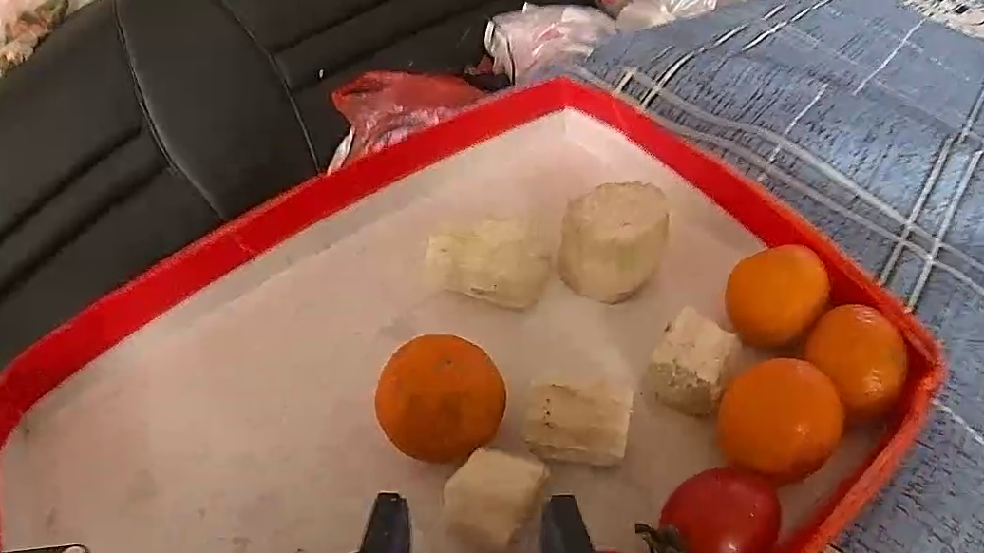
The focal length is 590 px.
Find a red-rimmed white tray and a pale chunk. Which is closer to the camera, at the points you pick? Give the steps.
Red-rimmed white tray: pixel (226, 240), depth ≈ 21.3 cm
Pale chunk: pixel (494, 499), depth ≈ 14.0 cm
Compare the depths: 14.0 < 21.3
Closer to the camera: pale chunk
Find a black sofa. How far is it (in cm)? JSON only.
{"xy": [169, 88], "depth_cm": 70.0}
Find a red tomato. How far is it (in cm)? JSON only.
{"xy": [725, 527], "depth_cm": 12.2}
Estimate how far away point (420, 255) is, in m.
0.222
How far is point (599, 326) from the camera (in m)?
0.190
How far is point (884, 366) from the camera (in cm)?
13.4
